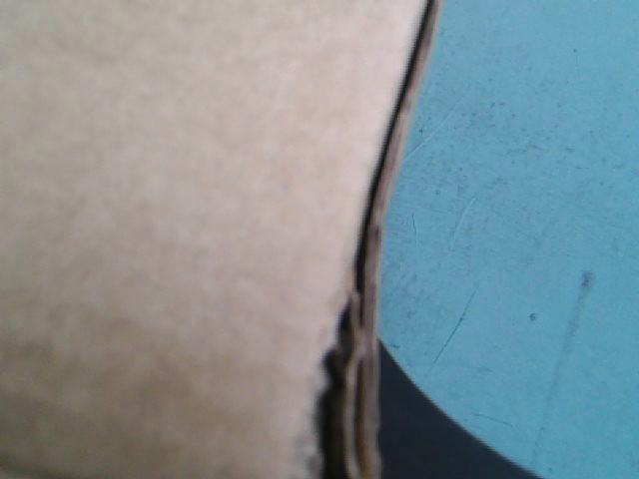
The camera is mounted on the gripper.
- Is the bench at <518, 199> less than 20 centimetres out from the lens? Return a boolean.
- false
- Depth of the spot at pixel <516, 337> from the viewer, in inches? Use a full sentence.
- The camera is separated from the spot at pixel <516, 337> by 9.9 inches.
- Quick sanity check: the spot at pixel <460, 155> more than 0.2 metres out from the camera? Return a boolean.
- true
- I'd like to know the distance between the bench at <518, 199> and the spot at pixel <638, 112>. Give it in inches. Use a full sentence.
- The estimated distance from the spot at pixel <638, 112> to the bench at <518, 199> is 4.1 inches.
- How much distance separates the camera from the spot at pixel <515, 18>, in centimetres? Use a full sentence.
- The distance between the lens and the spot at pixel <515, 18> is 31.7 centimetres.
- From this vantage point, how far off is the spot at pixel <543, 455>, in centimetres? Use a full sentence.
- From the viewpoint of this photo, the spot at pixel <543, 455> is 23.5 centimetres away.
